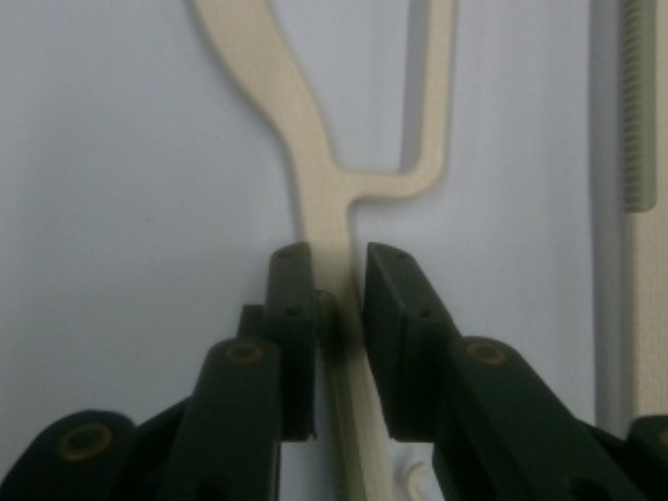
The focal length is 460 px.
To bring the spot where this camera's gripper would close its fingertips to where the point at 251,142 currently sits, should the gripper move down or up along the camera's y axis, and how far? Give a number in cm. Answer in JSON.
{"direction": "up", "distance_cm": 2.9}

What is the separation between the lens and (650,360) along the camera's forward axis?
0.316ft

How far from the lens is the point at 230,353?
64 millimetres

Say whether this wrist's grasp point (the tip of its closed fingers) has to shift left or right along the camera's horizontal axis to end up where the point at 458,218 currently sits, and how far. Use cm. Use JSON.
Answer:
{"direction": "right", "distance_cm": 2.7}

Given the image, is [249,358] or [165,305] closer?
[249,358]

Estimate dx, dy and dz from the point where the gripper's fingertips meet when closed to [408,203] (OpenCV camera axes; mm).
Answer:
(16, -16, -15)

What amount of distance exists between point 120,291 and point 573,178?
0.098 m

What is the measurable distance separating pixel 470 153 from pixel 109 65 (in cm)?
8.0

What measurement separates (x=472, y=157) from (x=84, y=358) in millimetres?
100

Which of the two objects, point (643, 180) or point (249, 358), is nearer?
point (249, 358)

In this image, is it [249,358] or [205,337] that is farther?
[205,337]

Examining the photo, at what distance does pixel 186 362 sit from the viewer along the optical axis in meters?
0.093

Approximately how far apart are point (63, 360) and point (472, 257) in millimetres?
97

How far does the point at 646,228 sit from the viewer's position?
9.9 cm

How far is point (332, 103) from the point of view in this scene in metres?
0.098

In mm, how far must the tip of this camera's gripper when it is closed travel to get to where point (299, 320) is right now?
43

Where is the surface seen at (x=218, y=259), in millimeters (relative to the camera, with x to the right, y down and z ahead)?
(-24, 2, 92)

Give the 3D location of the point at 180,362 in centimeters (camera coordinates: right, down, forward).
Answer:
(-3.3, 2.4, 9.4)

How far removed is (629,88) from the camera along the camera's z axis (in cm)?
10.2

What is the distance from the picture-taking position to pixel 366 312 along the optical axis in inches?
3.59

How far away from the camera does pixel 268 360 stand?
64 mm

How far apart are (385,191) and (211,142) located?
0.038m

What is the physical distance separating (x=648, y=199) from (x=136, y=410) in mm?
116

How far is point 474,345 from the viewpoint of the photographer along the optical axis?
2.79 inches

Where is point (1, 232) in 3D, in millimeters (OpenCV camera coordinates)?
(-83, -4, 106)
